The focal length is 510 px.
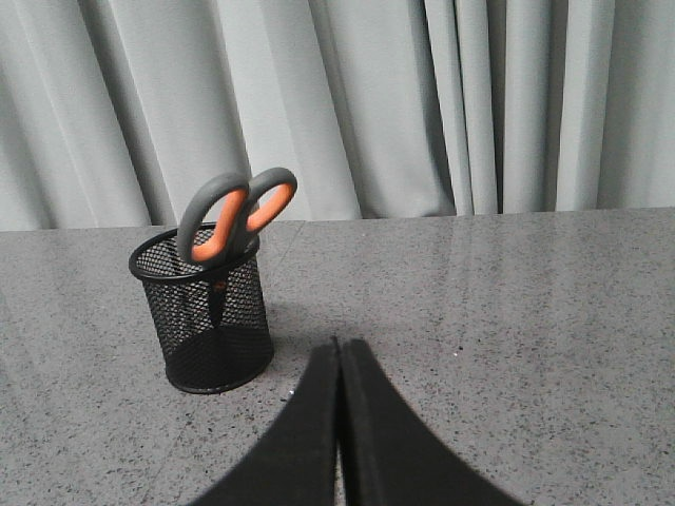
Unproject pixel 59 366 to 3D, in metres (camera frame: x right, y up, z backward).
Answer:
(-0.223, -0.098, -0.412)

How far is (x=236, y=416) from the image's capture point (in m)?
0.34

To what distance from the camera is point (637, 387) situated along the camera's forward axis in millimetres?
323

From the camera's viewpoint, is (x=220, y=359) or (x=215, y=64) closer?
(x=220, y=359)

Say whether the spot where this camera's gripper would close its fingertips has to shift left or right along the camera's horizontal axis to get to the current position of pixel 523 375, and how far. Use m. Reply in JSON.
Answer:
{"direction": "right", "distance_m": 0.120}

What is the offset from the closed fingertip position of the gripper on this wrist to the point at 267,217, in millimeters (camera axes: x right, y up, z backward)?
(-48, 47, -208)

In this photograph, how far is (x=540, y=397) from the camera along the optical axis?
0.32 m

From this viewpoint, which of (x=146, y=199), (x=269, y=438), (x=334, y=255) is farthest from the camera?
(x=146, y=199)

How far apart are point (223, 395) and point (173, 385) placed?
1.61 inches

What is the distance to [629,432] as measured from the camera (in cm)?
29.2

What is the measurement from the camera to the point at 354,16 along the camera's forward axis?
22.67 inches

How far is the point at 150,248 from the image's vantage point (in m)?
0.38

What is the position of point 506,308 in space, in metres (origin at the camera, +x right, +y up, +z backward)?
(0.133, -0.053, -0.417)

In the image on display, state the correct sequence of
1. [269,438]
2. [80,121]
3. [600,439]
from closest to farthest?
[269,438] → [600,439] → [80,121]

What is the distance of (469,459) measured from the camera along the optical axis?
28.8 cm

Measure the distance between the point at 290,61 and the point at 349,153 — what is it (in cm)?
13.0

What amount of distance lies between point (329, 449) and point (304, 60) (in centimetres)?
55.0

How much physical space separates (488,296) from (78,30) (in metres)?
0.55

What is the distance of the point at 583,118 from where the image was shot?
0.54 meters

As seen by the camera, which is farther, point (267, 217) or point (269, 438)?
point (267, 217)

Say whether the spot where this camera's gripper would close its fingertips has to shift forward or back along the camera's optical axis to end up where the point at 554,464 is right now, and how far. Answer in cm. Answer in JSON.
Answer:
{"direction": "forward", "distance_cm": 16.2}

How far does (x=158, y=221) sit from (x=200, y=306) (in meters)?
0.42

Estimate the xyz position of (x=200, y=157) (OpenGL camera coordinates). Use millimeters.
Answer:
(-177, 106, -650)

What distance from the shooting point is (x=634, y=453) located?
279 millimetres

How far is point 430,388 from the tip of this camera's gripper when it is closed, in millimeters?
242

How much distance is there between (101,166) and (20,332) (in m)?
0.27

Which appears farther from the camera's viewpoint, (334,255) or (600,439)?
(334,255)
